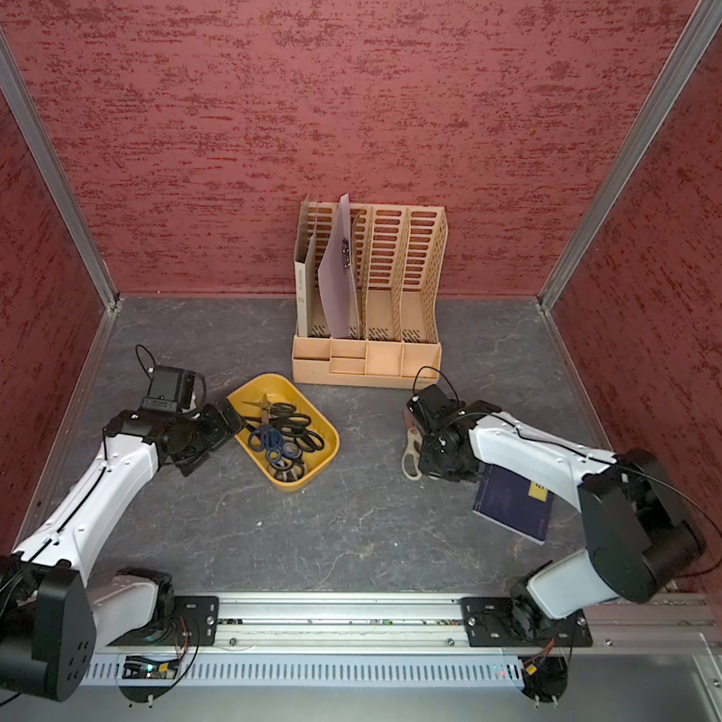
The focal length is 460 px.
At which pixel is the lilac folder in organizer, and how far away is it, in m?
(342, 312), 1.099 m
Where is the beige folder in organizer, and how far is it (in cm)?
(303, 311), 96.2 cm
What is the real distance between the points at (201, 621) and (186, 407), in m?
0.365
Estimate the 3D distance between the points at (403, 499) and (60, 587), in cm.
64.5
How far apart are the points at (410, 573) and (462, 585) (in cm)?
8.9
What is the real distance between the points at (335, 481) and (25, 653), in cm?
59.2
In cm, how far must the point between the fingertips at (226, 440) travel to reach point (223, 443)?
9.6
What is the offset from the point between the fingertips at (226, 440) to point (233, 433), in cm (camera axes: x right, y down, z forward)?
2.8, -3.1, -8.9
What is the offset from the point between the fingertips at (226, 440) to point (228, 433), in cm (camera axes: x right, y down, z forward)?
2.1, -3.4, -9.7
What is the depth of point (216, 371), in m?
1.082
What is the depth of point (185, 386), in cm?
68.7
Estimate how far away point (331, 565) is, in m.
0.815
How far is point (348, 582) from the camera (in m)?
0.798
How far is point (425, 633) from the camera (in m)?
0.751
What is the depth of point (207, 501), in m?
0.886
